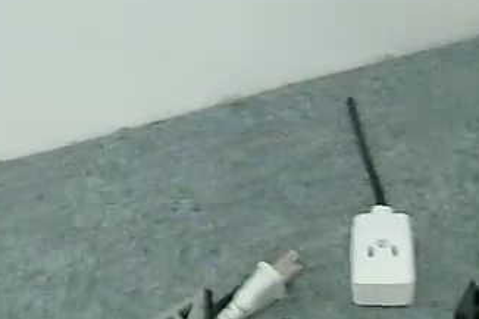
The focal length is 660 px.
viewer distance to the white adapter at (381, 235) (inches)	13.3
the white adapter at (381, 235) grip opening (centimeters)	3.0
